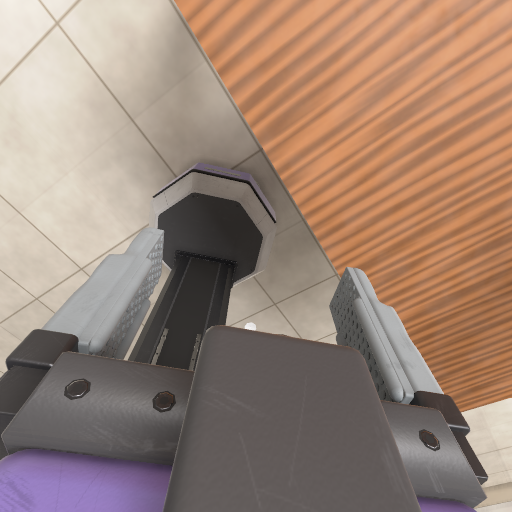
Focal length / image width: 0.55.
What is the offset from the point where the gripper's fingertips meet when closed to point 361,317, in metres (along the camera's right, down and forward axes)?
(0.046, 0.018, -0.035)

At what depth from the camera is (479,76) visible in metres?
0.34

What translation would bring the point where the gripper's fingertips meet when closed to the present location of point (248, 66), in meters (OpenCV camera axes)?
(-0.007, -0.223, 0.177)

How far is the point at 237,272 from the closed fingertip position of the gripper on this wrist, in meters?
1.04

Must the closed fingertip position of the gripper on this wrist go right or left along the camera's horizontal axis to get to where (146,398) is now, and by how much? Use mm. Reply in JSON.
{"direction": "left", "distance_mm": 21}

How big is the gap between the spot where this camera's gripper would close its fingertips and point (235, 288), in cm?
140.1

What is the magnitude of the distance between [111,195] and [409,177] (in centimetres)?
124.9

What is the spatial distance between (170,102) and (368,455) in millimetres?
1278

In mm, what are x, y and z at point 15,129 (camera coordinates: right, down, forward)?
(-955, -503, 1170)

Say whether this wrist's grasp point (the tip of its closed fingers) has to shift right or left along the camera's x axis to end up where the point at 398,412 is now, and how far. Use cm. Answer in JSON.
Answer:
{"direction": "right", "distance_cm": 3.7}

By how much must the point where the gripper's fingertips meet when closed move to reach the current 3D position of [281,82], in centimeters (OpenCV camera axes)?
(3.2, -20.9, 18.4)

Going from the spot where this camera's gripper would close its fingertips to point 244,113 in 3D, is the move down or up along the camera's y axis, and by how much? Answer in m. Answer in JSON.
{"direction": "up", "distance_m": 0.182}

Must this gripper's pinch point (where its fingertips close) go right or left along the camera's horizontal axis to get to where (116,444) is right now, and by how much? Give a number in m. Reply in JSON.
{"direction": "left", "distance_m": 0.024}

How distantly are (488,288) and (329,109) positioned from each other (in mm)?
394

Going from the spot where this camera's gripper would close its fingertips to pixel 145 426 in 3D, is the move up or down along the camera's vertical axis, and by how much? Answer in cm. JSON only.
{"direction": "down", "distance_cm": 2.6}

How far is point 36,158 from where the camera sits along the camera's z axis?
1225mm

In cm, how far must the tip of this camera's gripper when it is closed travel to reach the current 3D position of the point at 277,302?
145.6

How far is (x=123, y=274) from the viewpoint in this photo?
0.11 metres

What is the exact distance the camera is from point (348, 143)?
1.228 feet

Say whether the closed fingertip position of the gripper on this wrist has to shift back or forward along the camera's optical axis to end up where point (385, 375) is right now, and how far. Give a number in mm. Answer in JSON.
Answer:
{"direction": "back", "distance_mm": 59}
